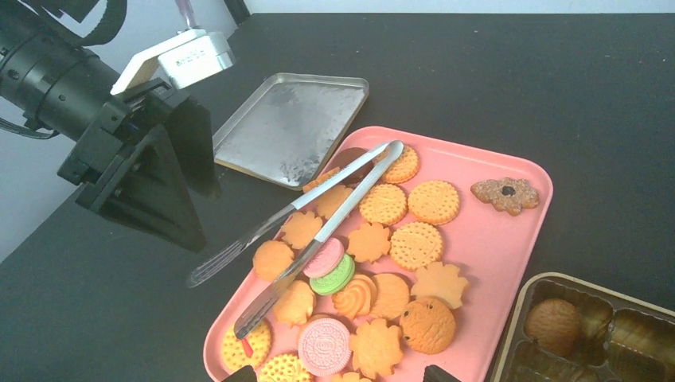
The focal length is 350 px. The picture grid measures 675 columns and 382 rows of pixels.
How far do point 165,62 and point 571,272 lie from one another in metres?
0.327

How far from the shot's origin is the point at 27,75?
0.199 metres

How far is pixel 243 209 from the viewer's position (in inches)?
16.15

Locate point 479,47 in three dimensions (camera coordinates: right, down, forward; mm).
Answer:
(193, -192, 454)

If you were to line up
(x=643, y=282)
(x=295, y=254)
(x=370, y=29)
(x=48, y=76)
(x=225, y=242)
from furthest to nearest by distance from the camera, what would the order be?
(x=370, y=29), (x=225, y=242), (x=295, y=254), (x=643, y=282), (x=48, y=76)

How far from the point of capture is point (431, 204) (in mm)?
324

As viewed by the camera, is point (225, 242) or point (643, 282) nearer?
point (643, 282)

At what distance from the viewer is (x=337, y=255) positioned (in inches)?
12.24

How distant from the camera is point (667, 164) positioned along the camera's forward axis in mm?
291

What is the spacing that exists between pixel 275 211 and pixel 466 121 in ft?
0.777

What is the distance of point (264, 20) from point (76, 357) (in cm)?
64.9

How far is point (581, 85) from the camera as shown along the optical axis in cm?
36.7

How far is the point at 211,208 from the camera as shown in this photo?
16.88 inches

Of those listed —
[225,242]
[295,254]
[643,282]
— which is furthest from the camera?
[225,242]

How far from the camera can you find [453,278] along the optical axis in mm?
275

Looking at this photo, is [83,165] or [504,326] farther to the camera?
[504,326]

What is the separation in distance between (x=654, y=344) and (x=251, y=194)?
374 mm

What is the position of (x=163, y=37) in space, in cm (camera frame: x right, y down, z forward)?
(-33.4, -30.3, 67.1)

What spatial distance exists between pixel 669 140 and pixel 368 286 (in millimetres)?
297

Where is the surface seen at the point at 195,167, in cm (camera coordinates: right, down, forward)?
(-11.9, -2.1, 29.7)

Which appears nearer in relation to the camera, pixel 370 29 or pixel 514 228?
pixel 514 228

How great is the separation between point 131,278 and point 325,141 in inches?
11.07

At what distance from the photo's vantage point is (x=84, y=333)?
37.5cm
